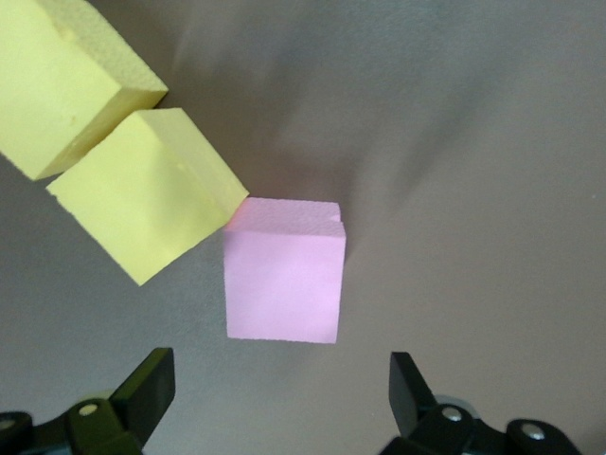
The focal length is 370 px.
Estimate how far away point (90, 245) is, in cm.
24.4
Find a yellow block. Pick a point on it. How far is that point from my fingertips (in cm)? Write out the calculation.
Where the fingertips would meet: at (282, 370), depth ≈ 16.4 cm
Yellow block: at (143, 194), depth ≈ 17.0 cm
Ahead = object depth − fingertip depth = 17.0 − 16.4 = 0.6 cm
Right of the fingertips ≈ -6.5 cm
Down from the fingertips ≈ -7.9 cm
Straight-line distance = √(ahead² + right² + down²) = √(0.6² + (-6.5)² + (-7.9)²) = 10.2 cm
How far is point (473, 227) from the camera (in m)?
0.24
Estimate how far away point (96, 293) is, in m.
0.26
